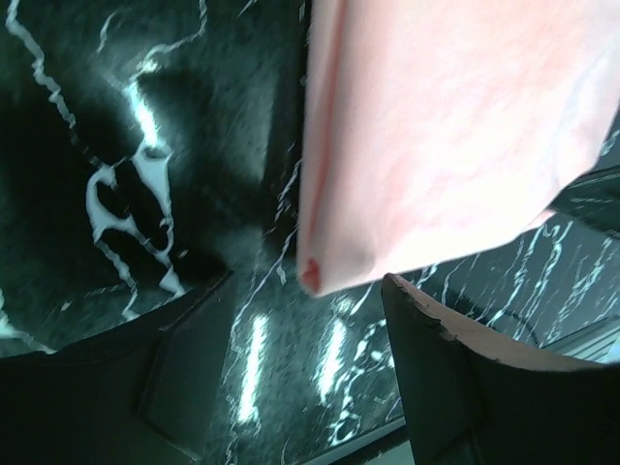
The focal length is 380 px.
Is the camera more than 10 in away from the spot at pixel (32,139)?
No.
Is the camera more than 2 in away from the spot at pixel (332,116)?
Yes.
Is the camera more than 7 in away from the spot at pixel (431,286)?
Yes.
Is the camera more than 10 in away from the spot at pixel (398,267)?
No.
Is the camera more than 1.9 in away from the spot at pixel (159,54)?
Yes.
